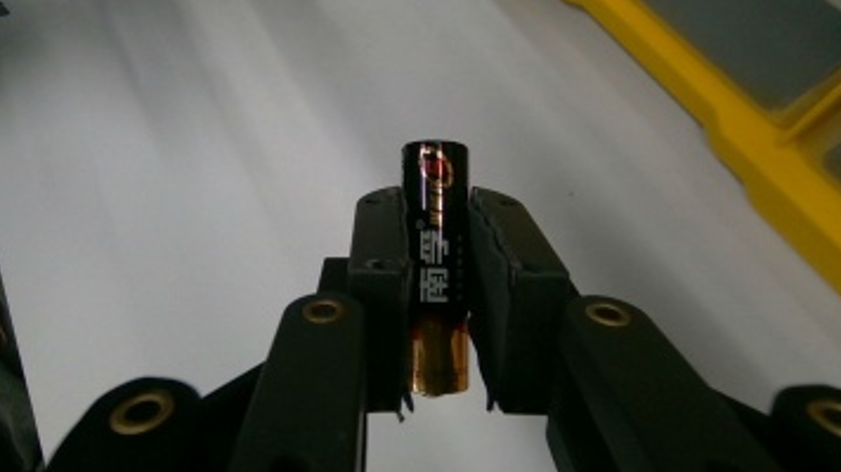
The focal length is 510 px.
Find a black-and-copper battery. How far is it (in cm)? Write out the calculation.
Pixel: (435, 159)
Opposite edges: (434, 142), (440, 394)
Span in pixels = sqrt((440 - 434)^2 + (394 - 142)^2) = 252 px
Actual span: about 4.9 cm
Distance from the camera = focal length * actual span / span in pixels = 510 * 4.9 / 252 = 9.9 cm
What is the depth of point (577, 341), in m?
0.066
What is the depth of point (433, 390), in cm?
9.3
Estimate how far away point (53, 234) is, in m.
0.267
